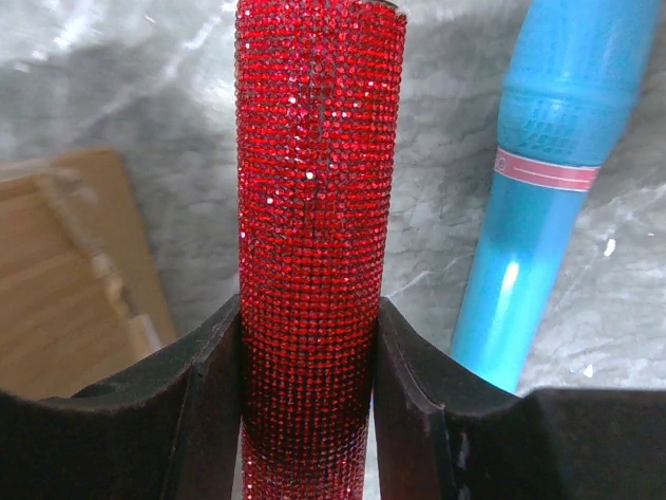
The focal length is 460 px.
Prompt: Quick one: depth of point (336, 124), in inches? No need to be exact.
Response: 4 inches.

Prompt: Which one is less deep in the scene, point (625, 221) or the glittery red microphone at pixel (317, 186)?
Response: The glittery red microphone at pixel (317, 186).

Prompt: Between point (305, 173) and point (342, 482), which is at greater depth?
Response: Point (342, 482).

Prompt: Check whether point (309, 354) lies at a greater depth than point (149, 224). Return a boolean.
Response: False

Prompt: Tell me how far it is between point (342, 482) and the glittery red microphone at pixel (317, 186). (Unit: inches) No need to be exact.
Response: 3 inches.

